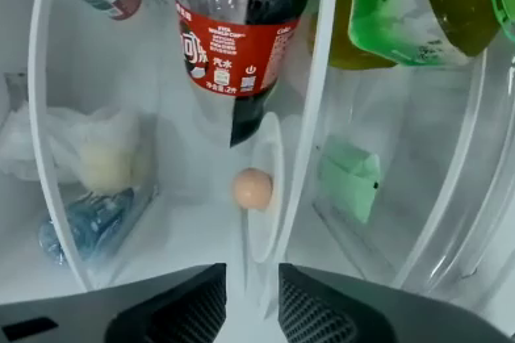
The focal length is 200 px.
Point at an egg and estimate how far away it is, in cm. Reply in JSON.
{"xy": [252, 185], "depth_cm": 17.8}
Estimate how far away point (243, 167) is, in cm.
41.4
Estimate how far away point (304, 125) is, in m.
0.127
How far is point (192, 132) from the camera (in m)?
0.386
